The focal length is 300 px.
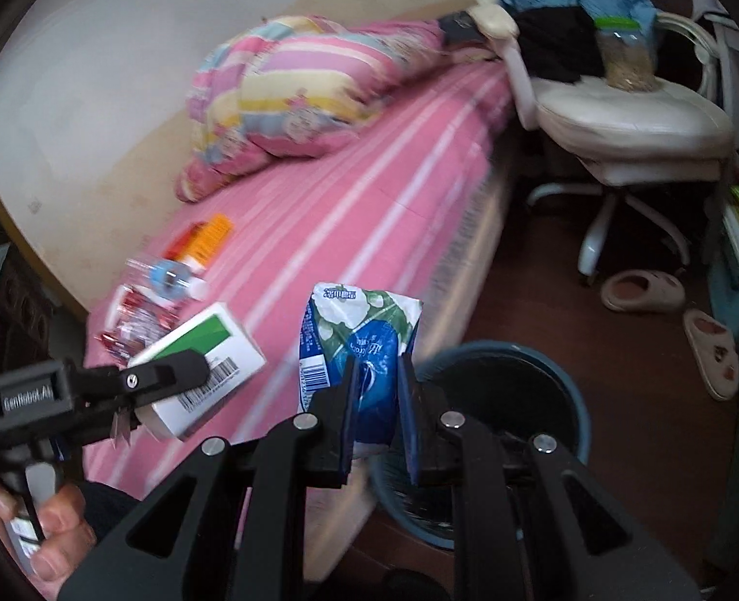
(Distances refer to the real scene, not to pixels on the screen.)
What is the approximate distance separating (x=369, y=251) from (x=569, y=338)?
54.7cm

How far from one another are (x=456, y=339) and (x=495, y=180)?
422 millimetres

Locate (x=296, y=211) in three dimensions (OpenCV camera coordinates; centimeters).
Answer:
(-11.3, -13.7, 43.9)

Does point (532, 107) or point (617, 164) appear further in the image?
point (532, 107)

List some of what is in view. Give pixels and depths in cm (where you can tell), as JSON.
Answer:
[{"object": "orange carton", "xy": [206, 237], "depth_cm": 49.3}, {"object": "crumpled blue-and-white plastic packet", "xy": [359, 354]}]

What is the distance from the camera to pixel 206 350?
0.450 feet

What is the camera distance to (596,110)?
1.089ft

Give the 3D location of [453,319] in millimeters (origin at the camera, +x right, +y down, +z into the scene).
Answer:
(150, 34, 524)

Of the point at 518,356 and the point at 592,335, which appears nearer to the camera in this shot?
the point at 518,356

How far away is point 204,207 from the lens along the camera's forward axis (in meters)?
0.91

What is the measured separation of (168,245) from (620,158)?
1.21m

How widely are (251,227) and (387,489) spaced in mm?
464

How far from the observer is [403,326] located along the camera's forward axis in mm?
129

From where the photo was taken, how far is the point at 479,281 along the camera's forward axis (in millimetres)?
613

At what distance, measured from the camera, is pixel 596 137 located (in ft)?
1.10

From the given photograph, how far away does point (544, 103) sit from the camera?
41.2cm

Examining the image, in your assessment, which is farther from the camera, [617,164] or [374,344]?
[617,164]

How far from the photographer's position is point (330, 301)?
13.1cm
